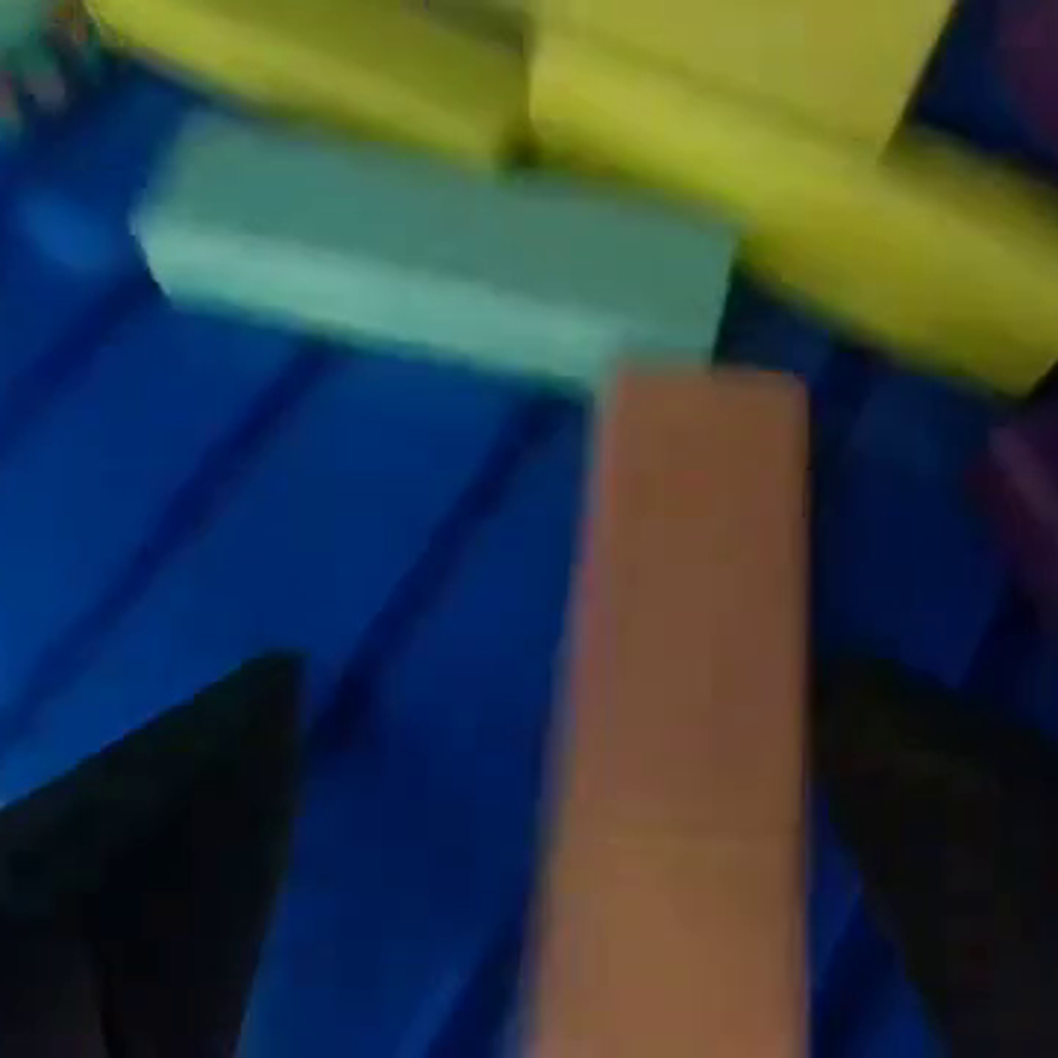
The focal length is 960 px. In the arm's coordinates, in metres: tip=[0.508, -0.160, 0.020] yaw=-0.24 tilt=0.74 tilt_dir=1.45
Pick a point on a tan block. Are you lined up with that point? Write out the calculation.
Tan block: at (677, 706)
Where the gripper would land if it went straight down: (568, 693)
Gap right in the image: about 0.012 m
Gap up in the image: about -0.003 m
Image right, in the arm's axes = (cos(yaw), sin(yaw)) = (cos(-0.24), sin(-0.24)) = (0.971, -0.238)
Image up, in the arm's axes = (-sin(yaw), cos(yaw)) = (0.238, 0.971)
Move = gap right * image right + gap up * image up = 0.012 * (0.971, -0.238) + (-0.003) * (0.238, 0.971) = (0.011, -0.006) m
New position = tip + move = (0.508, -0.160) + (0.011, -0.006) = (0.519, -0.166) m
Distance to move = sqrt(0.011^2 + (-0.006)^2) = 0.013 m
Lined up (within 0.02 m)? 0.013 < 0.02, so yes
